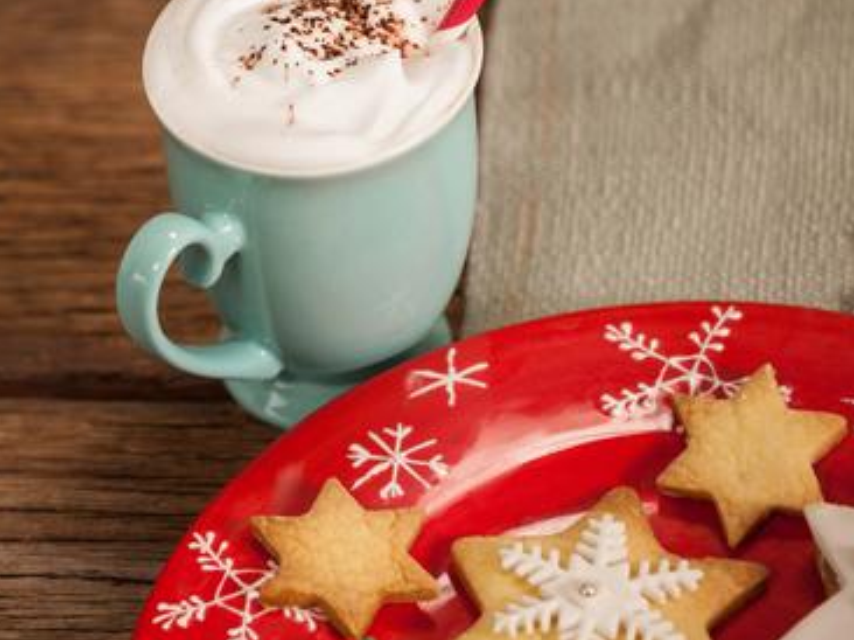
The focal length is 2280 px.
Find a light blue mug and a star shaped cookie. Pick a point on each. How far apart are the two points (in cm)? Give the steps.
Light blue mug: pixel (309, 262), depth ~ 58.9 cm
Star shaped cookie: pixel (750, 454), depth ~ 56.4 cm
Gap across the image ~ 11.6 cm
Depth gap = 58.9 - 56.4 = 2.5 cm
Total distance = sqrt(gap across the image**2 + depth gap**2) = sqrt(11.6**2 + 2.5**2) = 11.9 cm
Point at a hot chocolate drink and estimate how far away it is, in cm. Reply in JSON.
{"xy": [309, 59], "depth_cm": 58.6}
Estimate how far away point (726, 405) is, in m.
0.57
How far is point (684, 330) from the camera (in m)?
0.59
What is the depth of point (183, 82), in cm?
59.4
